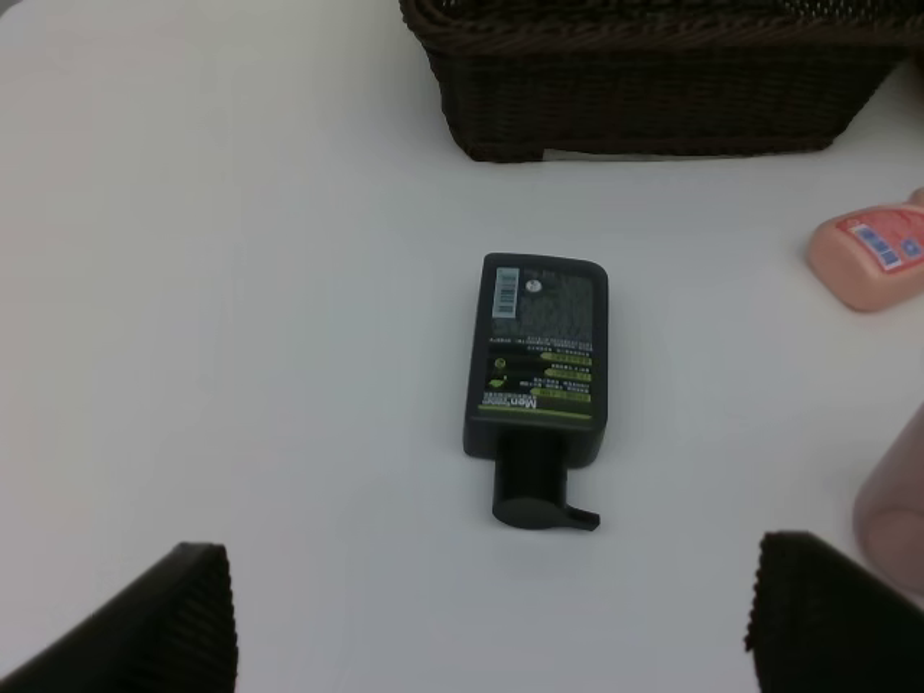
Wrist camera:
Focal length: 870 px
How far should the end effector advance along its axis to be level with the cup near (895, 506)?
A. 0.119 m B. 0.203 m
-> B. 0.203 m
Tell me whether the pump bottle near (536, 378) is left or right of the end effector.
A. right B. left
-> A. right
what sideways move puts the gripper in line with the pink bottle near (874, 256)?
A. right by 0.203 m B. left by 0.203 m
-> A. right by 0.203 m
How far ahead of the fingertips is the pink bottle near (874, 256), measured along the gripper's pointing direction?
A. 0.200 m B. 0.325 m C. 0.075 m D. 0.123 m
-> B. 0.325 m
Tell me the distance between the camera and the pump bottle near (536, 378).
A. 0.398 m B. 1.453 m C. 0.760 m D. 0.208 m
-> A. 0.398 m
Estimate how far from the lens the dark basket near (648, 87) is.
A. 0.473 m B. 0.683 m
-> A. 0.473 m
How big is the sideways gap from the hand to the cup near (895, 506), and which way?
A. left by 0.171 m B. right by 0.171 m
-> B. right by 0.171 m
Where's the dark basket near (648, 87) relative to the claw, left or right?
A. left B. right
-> B. right
